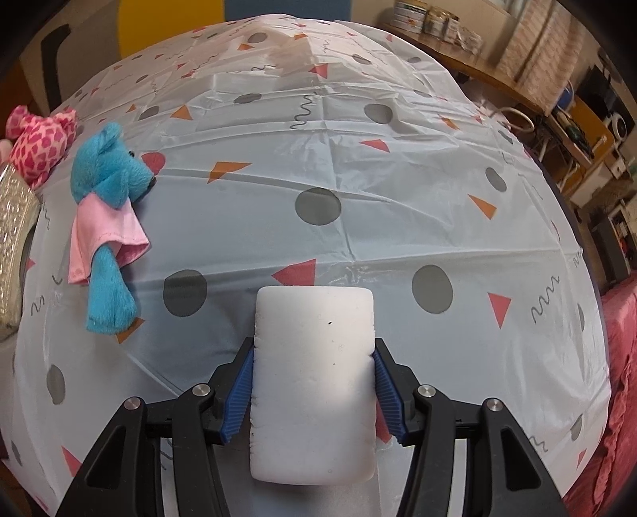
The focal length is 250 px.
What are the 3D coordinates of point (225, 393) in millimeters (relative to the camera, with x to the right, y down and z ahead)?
(-30, 39, 73)

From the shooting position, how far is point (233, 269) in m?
0.137

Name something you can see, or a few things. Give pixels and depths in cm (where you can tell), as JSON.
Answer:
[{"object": "white foam sponge", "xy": [315, 378], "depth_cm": 9.7}, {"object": "patterned tablecloth", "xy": [358, 199], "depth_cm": 16.0}, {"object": "blue plush bear", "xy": [108, 223], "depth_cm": 10.3}, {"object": "ornate tissue box", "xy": [12, 239]}]

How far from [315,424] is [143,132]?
30.1 cm

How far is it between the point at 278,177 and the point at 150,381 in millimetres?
159

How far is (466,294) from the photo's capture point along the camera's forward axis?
139 mm

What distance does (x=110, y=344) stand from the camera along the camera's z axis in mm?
113

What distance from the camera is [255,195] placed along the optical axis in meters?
0.158

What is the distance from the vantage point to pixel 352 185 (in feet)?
0.538

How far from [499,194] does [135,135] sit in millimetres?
387

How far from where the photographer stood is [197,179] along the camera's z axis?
0.162 meters

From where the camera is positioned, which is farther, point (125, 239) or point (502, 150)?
point (502, 150)

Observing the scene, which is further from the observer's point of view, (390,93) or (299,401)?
(390,93)

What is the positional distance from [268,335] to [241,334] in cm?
2.8

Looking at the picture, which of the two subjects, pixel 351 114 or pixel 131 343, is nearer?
pixel 131 343

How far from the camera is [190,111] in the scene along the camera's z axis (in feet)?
0.615

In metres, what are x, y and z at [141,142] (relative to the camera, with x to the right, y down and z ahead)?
(-0.176, -0.139, 0.176)

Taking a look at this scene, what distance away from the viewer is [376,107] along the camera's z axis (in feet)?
0.653
